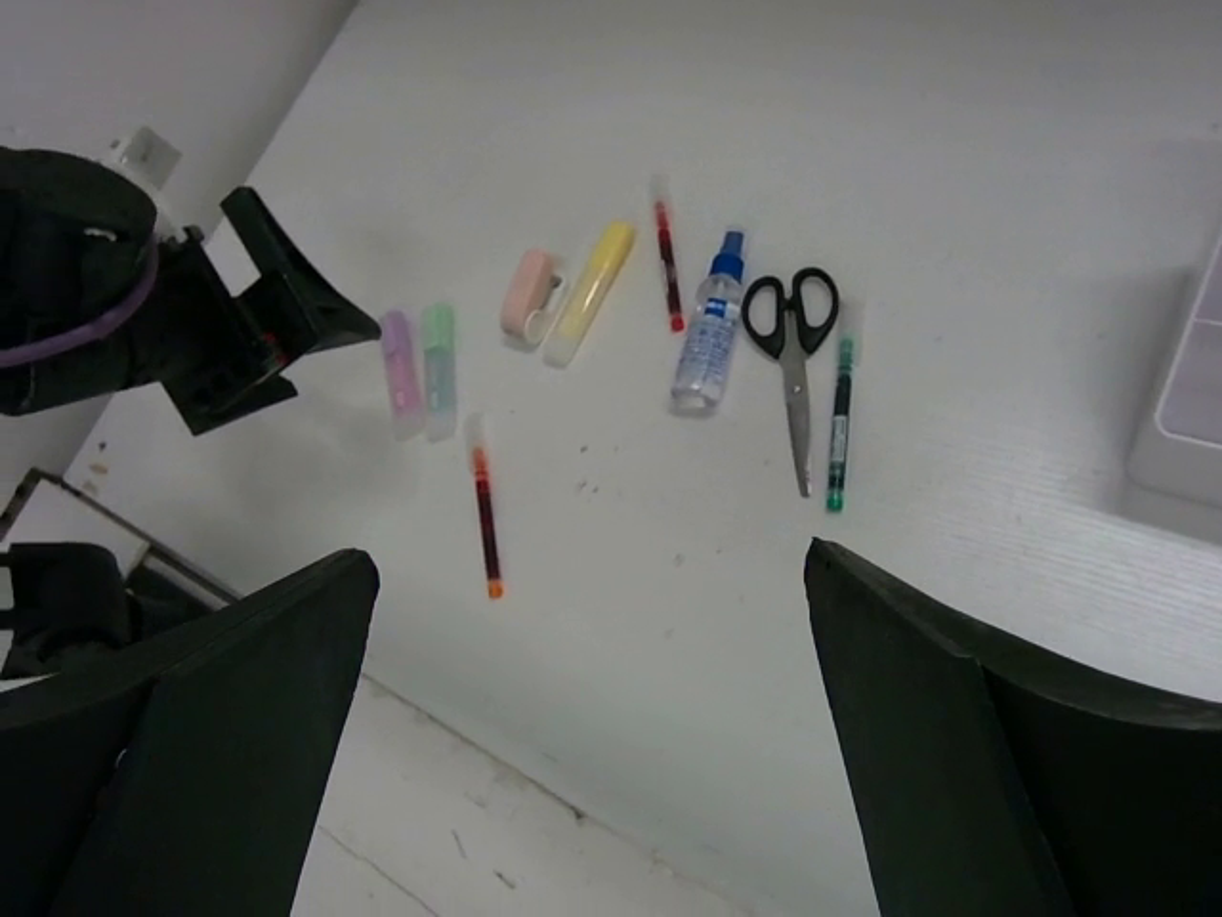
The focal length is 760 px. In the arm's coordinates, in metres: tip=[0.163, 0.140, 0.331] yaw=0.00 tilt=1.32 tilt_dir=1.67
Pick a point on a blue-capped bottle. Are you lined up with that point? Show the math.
Blue-capped bottle: at (697, 390)
Spot straight below the gripper: (812, 717)
Offset right in the image ≈ -0.045 m
Offset up in the image ≈ 0.200 m
Image right, in the arm's axes = (cos(yaw), sin(yaw)) = (cos(0.00), sin(0.00)) = (1.000, 0.000)
Image up, in the arm's axes = (-sin(yaw), cos(yaw)) = (0.000, 1.000)
Move = offset right × image right + offset up × image up = -0.045 × (1.000, 0.000) + 0.200 × (0.000, 1.000) = (-0.045, 0.200) m
Goal = tip + move = (0.163, 0.140) + (-0.045, 0.200) = (0.118, 0.340) m
Distance to move = √((-0.045)² + 0.200²) = 0.205 m
Lined up (within 0.02 m)? 0.205 ≥ 0.02, so no
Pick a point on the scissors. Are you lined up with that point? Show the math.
Scissors: at (795, 339)
Spot straight below the gripper: (812, 717)
Offset right in the image ≈ 0.018 m (as if seen from straight overhead; perspective puts the point's pixel left of the landing spot)
Offset up in the image ≈ 0.235 m
Image right, in the arm's axes = (cos(yaw), sin(yaw)) = (cos(0.00), sin(0.00)) = (1.000, 0.000)
Image up, in the arm's axes = (-sin(yaw), cos(yaw)) = (0.000, 1.000)
Move = offset right × image right + offset up × image up = 0.018 × (1.000, 0.000) + 0.235 × (0.000, 1.000) = (0.018, 0.235) m
Goal = tip + move = (0.163, 0.140) + (0.018, 0.235) = (0.181, 0.375) m
Distance to move = √(0.018² + 0.235²) = 0.236 m
Lined up (within 0.02 m)? 0.236 ≥ 0.02, so no
